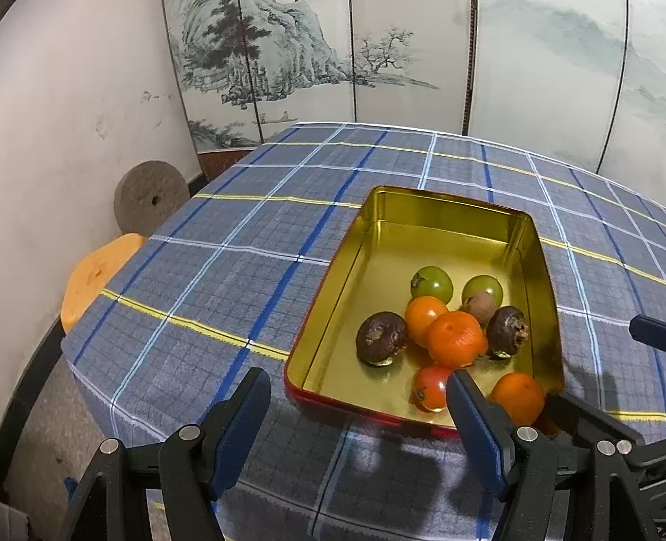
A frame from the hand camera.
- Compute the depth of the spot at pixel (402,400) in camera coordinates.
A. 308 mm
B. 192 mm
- B. 192 mm
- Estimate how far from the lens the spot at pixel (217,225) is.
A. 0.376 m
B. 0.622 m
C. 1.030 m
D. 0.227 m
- A. 0.376 m
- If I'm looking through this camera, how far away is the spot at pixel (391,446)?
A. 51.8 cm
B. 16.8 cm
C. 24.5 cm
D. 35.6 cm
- B. 16.8 cm
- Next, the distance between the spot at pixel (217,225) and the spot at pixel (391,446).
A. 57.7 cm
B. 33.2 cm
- B. 33.2 cm
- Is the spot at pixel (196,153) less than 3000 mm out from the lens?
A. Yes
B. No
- A. Yes
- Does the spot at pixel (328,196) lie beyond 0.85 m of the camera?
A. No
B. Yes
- A. No
